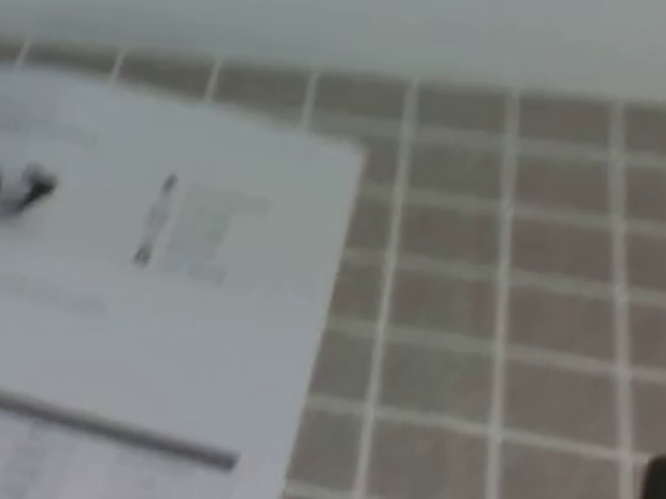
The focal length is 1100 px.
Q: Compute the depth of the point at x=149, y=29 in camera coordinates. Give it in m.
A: 0.536 metres
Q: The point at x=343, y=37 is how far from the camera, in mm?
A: 526 millimetres
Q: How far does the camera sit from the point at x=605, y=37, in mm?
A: 510 millimetres
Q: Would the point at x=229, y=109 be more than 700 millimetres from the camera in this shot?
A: no
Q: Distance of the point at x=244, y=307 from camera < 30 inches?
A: yes
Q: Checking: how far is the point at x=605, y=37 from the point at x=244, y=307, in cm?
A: 20.8 centimetres
